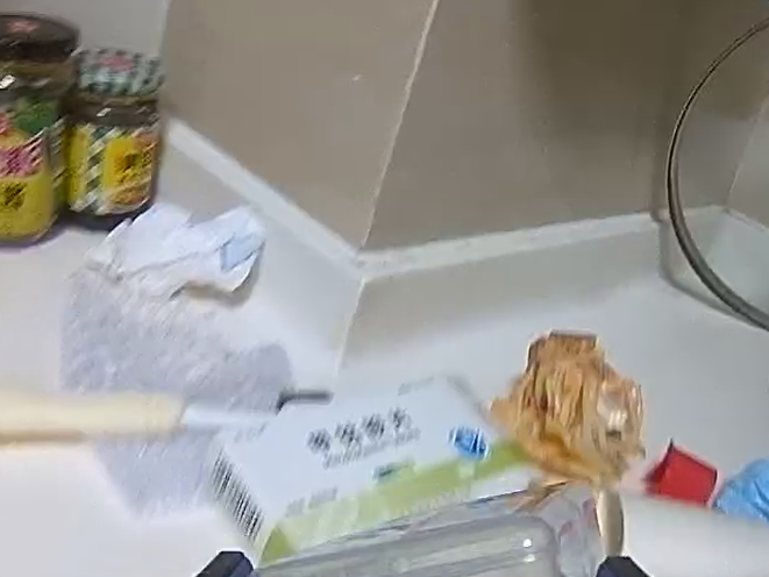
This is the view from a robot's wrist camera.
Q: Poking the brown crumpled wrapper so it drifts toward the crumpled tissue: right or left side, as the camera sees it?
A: Right.
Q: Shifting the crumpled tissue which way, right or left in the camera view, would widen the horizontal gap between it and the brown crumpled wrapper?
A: Left.
